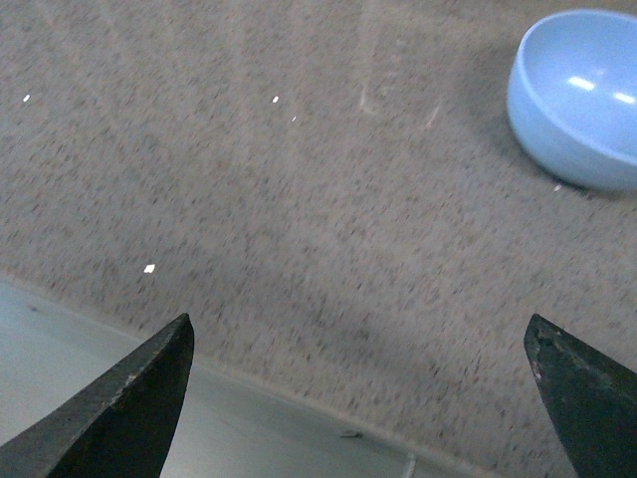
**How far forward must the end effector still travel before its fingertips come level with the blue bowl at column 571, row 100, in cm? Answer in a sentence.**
The forward offset of the blue bowl at column 571, row 100 from the gripper's fingertips along the tool axis is 23.9 centimetres.

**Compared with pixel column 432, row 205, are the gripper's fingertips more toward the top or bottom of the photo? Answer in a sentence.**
The gripper's fingertips are nearer the bottom of the photo than pixel column 432, row 205.

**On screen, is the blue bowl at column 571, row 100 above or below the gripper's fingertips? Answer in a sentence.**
The blue bowl at column 571, row 100 appears above the gripper's fingertips in the picture.

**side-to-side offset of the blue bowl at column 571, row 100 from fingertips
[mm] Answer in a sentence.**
Centering the tool tip on the blue bowl at column 571, row 100 calls for a sideways translation of 186 millimetres right.

